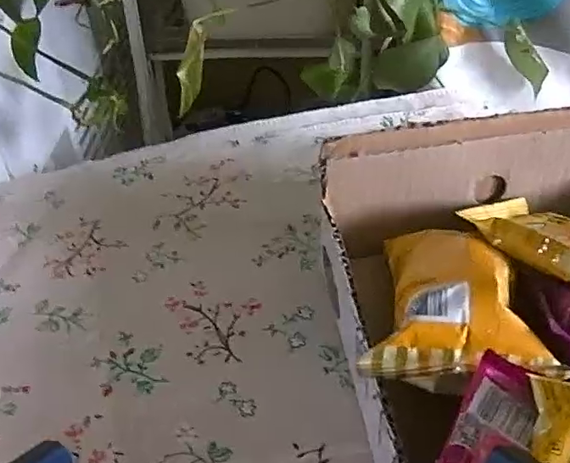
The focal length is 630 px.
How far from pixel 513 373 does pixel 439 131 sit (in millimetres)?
134

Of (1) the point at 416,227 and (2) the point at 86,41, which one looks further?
(2) the point at 86,41

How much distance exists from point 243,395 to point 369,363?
9.3 centimetres

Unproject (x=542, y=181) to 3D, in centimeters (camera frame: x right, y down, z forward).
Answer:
(14.0, -3.0, 32.6)

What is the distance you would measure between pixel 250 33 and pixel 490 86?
278mm

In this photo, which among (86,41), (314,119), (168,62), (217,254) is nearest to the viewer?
(217,254)

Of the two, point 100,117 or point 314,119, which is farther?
point 314,119

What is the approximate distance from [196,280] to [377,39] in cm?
20.2

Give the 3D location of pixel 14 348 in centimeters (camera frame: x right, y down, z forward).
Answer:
(-15.1, 6.2, 32.5)

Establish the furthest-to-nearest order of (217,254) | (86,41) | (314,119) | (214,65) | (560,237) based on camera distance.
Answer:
1. (214,65)
2. (86,41)
3. (314,119)
4. (217,254)
5. (560,237)

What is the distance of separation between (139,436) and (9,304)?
12.9cm

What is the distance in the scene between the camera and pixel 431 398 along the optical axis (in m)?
0.251

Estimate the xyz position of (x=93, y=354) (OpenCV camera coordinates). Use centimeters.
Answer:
(-10.1, 6.4, 31.9)

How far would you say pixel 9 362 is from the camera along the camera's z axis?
31.7cm

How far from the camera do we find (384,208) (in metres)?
0.317

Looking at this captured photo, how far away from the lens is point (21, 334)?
331 mm

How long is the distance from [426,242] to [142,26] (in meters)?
0.457

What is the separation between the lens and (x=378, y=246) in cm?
33.4

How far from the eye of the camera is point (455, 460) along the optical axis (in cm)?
18.3

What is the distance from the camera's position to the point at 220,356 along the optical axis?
314 mm

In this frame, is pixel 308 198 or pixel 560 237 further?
pixel 308 198

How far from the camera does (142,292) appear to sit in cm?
35.1

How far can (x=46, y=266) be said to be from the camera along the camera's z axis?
37.1 centimetres
